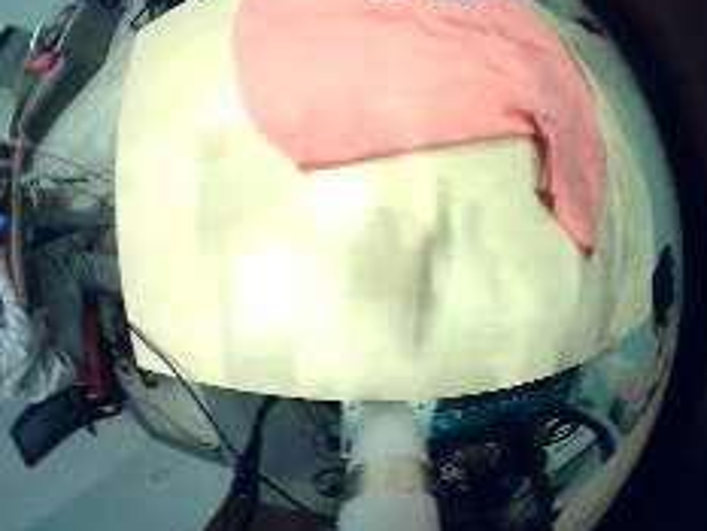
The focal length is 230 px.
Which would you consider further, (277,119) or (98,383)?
(98,383)

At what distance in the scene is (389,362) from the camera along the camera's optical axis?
0.264 meters

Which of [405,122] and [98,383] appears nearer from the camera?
[405,122]

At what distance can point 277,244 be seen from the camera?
0.250m

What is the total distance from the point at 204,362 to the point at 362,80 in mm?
430

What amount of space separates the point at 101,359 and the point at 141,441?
110.9 cm

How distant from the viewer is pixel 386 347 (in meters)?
0.262

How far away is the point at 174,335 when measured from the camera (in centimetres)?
26.1

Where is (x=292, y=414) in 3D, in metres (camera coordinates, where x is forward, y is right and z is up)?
(0.445, -0.116, -0.340)

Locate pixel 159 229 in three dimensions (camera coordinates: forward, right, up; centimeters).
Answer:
(24.5, -27.4, 5.7)

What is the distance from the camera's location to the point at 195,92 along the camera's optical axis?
8.94 inches

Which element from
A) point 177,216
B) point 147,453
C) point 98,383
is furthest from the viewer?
point 147,453

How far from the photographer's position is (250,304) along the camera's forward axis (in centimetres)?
25.6

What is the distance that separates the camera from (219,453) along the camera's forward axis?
1.117m

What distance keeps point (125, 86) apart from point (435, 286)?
25.25 inches

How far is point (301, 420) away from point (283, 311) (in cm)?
35.6

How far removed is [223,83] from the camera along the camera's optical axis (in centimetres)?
22.8

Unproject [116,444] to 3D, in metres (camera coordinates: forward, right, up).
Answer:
(0.746, -1.605, -1.411)

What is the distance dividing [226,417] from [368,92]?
70.5 centimetres

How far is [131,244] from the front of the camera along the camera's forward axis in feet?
0.809

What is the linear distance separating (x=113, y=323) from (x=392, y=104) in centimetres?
194.4

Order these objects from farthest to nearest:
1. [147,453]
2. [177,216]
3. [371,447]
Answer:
1. [147,453]
2. [177,216]
3. [371,447]

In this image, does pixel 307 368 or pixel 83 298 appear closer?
pixel 307 368
